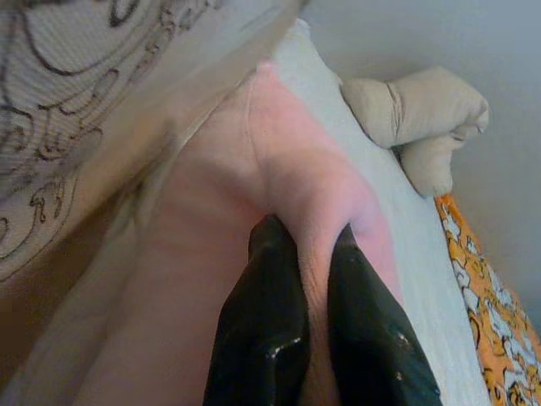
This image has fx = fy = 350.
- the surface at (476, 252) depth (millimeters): 1230
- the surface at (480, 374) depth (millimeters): 725
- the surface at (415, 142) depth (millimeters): 1052
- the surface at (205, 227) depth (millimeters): 124
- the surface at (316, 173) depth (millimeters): 86
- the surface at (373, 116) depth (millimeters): 941
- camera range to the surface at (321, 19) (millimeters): 993
